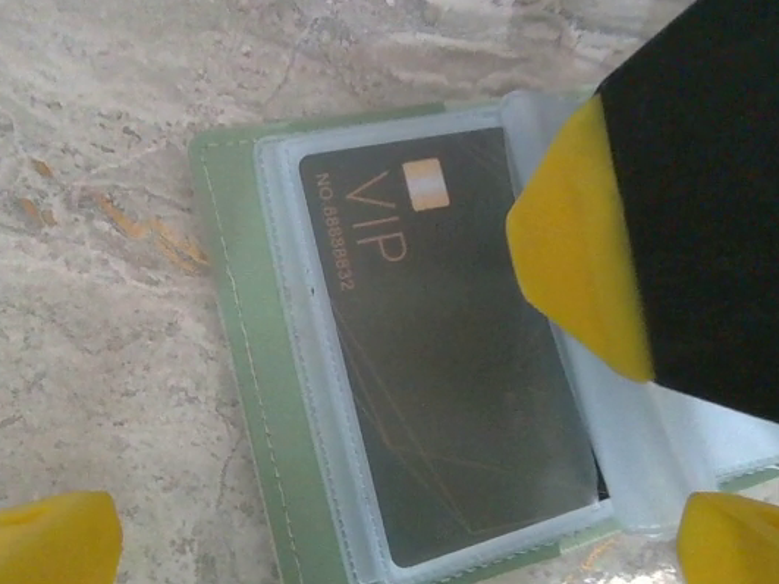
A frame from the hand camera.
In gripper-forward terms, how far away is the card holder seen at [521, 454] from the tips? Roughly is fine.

30 millimeters

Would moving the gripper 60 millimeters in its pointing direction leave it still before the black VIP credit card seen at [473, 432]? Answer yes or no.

no

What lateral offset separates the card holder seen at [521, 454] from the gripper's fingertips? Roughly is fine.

27 millimeters to the right

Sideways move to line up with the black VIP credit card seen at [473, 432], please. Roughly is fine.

16 millimeters to the right

